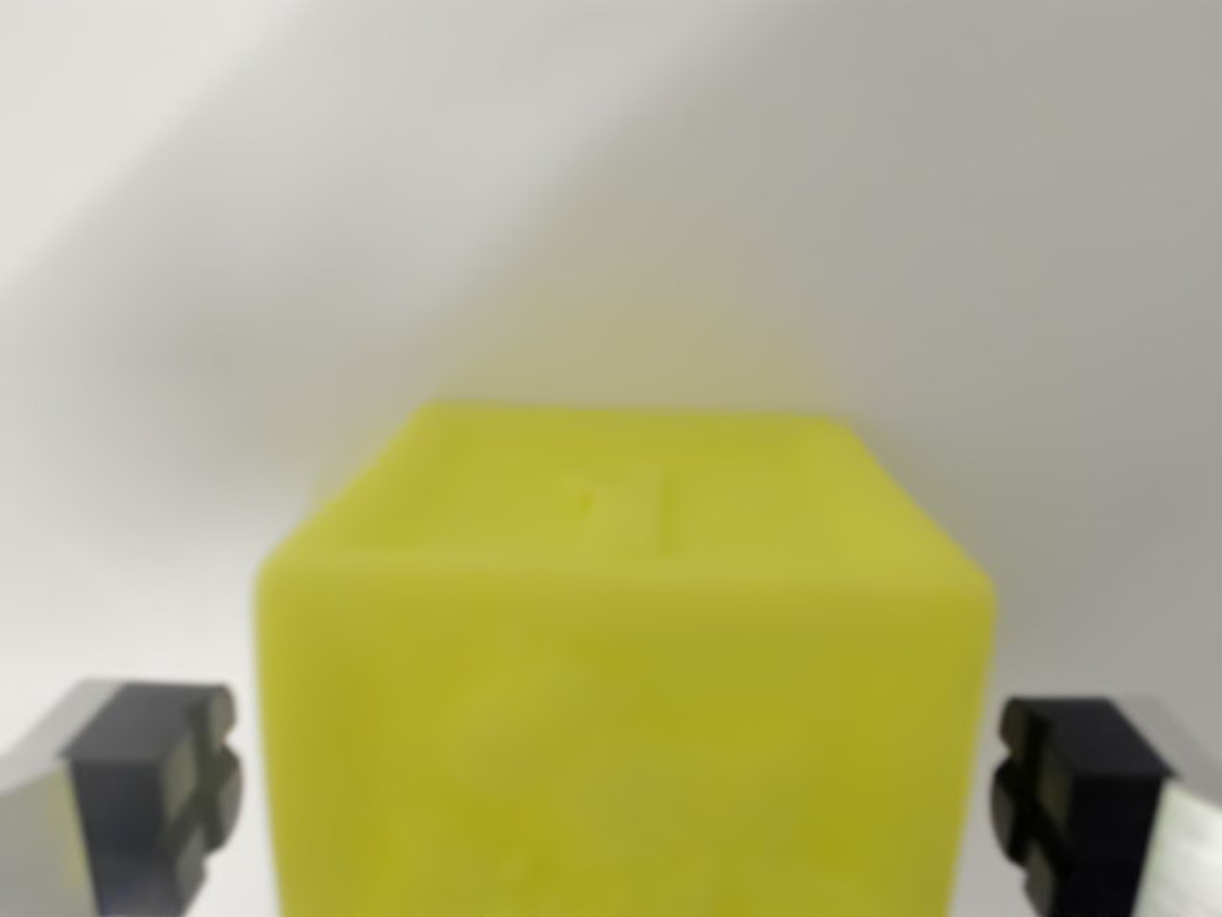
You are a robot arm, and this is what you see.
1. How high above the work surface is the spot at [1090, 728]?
Around 35 mm.
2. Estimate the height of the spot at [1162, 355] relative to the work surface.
Around 0 mm.
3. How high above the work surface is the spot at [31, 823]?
Around 50 mm.
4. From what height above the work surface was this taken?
Around 121 mm.
